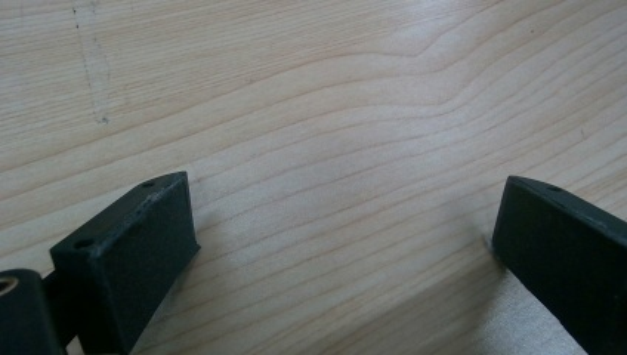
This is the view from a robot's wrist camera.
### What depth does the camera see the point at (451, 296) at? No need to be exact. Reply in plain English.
9 cm from the camera.

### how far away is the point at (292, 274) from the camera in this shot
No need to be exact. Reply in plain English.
About 10 cm.

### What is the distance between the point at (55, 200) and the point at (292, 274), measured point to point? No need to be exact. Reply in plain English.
Somewhere around 8 cm.

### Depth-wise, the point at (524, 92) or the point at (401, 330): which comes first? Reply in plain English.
Closer: the point at (401, 330)

